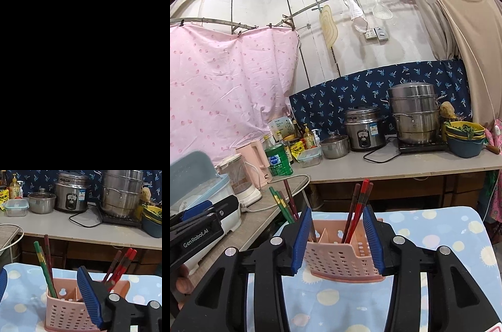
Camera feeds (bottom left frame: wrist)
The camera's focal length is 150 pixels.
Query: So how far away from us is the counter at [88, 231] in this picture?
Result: The depth of the counter at [88, 231] is 778 mm.
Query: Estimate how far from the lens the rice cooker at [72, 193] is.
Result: The distance from the camera to the rice cooker at [72, 193] is 870 mm.
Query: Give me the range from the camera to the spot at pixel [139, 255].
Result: Seen from the camera, the spot at pixel [139, 255] lies at a depth of 934 mm.
